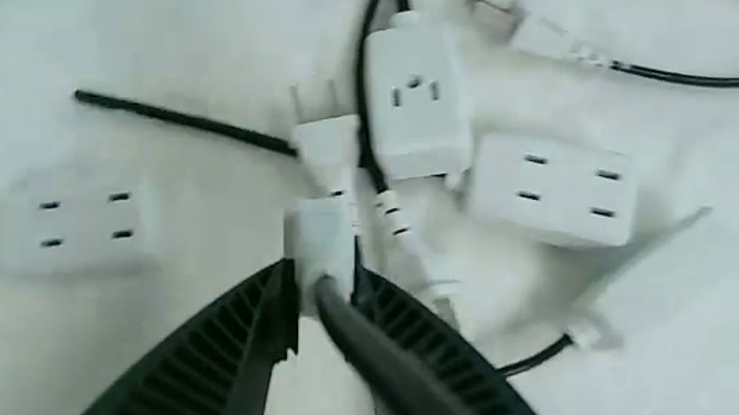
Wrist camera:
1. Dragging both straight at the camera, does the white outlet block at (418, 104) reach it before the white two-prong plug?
no
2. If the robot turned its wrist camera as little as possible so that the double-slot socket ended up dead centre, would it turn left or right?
right
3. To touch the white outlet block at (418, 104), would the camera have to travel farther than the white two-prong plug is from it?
yes
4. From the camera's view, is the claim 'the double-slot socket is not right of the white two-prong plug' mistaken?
yes
